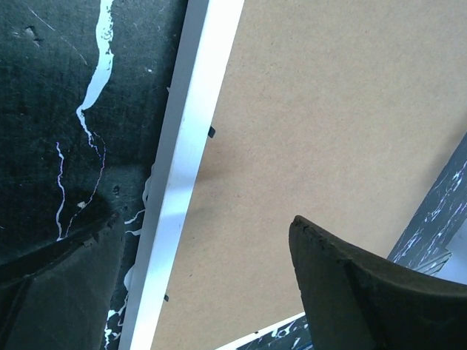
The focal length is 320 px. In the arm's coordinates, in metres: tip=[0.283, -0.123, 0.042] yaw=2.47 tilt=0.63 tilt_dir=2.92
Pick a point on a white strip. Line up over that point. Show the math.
White strip: at (211, 20)
Where the gripper would land: (191, 203)
Error right in the image ≈ 0.011 m
Error up in the image ≈ 0.081 m
Image right, in the arm's axes = (cos(yaw), sin(yaw)) = (cos(2.47), sin(2.47)) = (-0.783, 0.622)
Image up, in the arm's axes = (-sin(yaw), cos(yaw)) = (-0.622, -0.783)
Move = error right × image right + error up × image up = 0.011 × (-0.783, 0.622) + 0.081 × (-0.622, -0.783) = (-0.059, -0.057) m
Target = tip + move = (0.283, -0.123) + (-0.059, -0.057) = (0.224, -0.180) m
Distance to move = √((-0.059)² + (-0.057)²) = 0.082 m
Already lined up (within 0.02 m)? 0.082 ≥ 0.02, so no
